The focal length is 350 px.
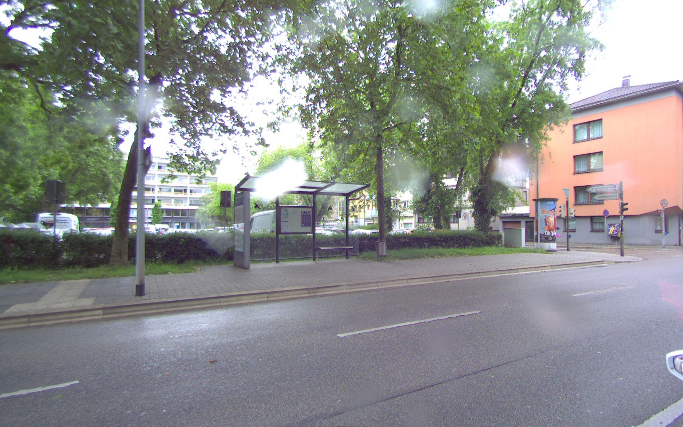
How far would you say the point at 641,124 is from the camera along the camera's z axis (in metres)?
28.3

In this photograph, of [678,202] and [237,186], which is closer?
[237,186]

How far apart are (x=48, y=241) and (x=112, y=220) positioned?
2.57 meters

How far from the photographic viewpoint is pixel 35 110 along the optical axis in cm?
2098

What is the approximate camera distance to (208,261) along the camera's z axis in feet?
40.0

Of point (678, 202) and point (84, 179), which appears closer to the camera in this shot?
point (678, 202)

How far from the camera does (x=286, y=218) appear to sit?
42.9ft

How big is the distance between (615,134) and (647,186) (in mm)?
4903

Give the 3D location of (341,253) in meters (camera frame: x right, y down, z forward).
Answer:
(-0.12, 1.52, 14.84)

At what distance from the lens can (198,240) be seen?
13063mm

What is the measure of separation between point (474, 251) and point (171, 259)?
502 inches

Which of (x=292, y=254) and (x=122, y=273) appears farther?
(x=292, y=254)

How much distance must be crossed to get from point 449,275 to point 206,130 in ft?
41.9

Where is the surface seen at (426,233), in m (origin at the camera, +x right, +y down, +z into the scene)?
(4.48, 0.92, 18.99)

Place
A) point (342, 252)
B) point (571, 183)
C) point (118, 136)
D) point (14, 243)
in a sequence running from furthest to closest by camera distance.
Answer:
point (571, 183) → point (118, 136) → point (342, 252) → point (14, 243)

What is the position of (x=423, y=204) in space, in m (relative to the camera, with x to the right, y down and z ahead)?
(6.08, -0.85, 26.83)

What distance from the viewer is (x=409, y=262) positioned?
1216 cm

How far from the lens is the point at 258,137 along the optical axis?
14.0 metres

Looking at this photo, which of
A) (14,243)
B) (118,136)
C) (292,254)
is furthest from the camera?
(118,136)

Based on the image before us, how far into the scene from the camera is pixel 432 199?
83.3 feet

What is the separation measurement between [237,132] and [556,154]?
3159 cm

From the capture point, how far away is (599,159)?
100 ft

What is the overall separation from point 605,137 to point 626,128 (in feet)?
5.04
